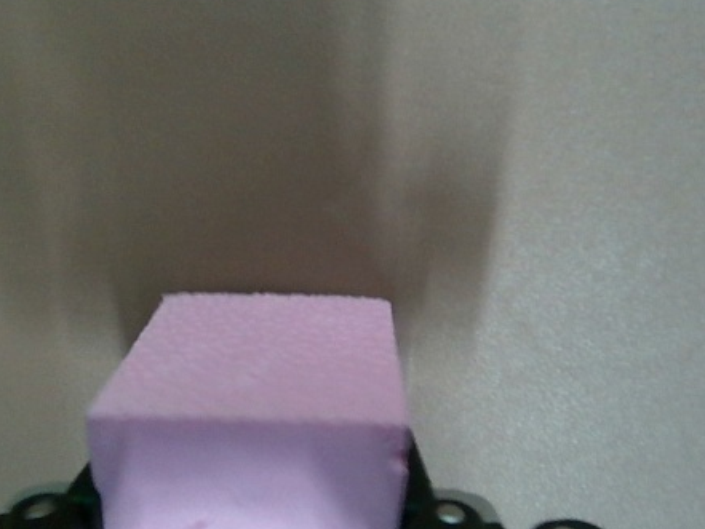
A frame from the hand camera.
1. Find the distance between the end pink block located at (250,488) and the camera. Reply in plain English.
From the lens, the end pink block located at (250,488) is about 122 millimeters away.
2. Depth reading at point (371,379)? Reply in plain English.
The depth at point (371,379) is 135 millimeters.
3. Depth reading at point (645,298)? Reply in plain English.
Seen from the camera, point (645,298) lies at a depth of 158 millimeters.
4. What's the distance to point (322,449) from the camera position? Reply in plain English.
Relative to the camera, point (322,449) sits at a depth of 121 millimeters.
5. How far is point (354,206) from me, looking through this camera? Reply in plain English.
The distance between the lens and point (354,206) is 157 millimeters.
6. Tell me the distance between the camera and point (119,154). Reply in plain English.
Point (119,154) sits 158 millimeters from the camera.
